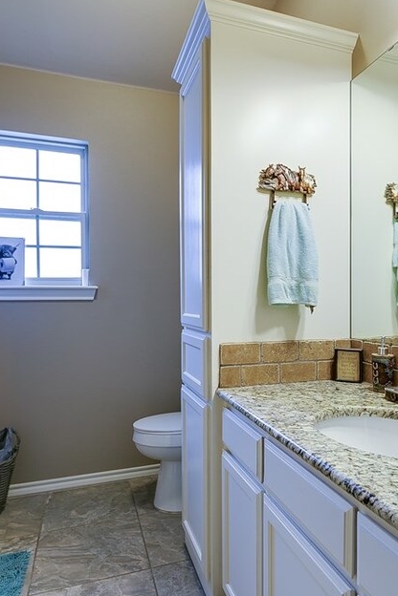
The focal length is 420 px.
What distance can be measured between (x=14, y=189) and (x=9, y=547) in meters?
2.00

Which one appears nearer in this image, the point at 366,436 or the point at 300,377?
the point at 366,436

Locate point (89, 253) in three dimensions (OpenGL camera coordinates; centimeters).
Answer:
(-69, 28, -274)

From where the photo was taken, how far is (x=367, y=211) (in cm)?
159

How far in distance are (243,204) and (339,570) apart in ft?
3.81

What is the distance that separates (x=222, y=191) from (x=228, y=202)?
0.15ft

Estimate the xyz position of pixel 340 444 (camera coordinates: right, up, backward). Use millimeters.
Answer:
(318, -329, -905)

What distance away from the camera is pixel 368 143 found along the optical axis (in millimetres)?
1589

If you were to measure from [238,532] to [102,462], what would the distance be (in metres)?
1.65

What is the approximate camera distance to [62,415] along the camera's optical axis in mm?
2702

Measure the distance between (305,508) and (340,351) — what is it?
0.81 metres

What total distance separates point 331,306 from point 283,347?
270 millimetres

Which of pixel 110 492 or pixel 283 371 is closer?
pixel 283 371

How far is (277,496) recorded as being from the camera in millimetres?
1037

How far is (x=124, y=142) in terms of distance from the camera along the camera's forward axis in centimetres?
277

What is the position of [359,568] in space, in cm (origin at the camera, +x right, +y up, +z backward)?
(28, -48, -71)

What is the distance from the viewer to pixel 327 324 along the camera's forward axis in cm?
164

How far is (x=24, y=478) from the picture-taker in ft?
8.66

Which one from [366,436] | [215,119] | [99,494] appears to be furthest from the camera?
[99,494]

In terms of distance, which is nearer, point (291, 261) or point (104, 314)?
point (291, 261)

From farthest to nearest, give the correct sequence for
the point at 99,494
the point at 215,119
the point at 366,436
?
the point at 99,494 → the point at 215,119 → the point at 366,436

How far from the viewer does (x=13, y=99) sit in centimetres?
260

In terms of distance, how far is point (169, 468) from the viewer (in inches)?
92.6
